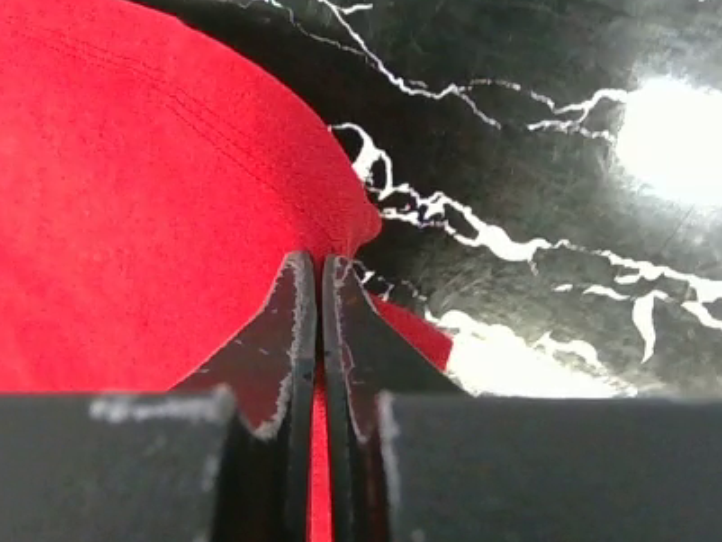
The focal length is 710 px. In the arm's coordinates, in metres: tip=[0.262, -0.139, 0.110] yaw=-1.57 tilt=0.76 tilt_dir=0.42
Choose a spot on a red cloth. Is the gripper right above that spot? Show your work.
Red cloth: at (22, 184)
Going straight down, the gripper lands at: (427, 188)
Error right in the image ≈ -0.170 m
Error up in the image ≈ -0.008 m
Image right, in the arm's axes = (cos(yaw), sin(yaw)) = (cos(-1.57), sin(-1.57)) = (0.001, -1.000)
Image up, in the arm's axes = (-sin(yaw), cos(yaw)) = (1.000, 0.001)
Move = error right × image right + error up × image up = -0.170 × (0.001, -1.000) + (-0.008) × (1.000, 0.001) = (-0.008, 0.170) m
Goal = tip + move = (0.262, -0.139) + (-0.008, 0.170) = (0.254, 0.031) m
Length of the move = √((-0.008)² + 0.170²) = 0.170 m
Lined up (within 0.02 m)? 0.170 ≥ 0.02, so no
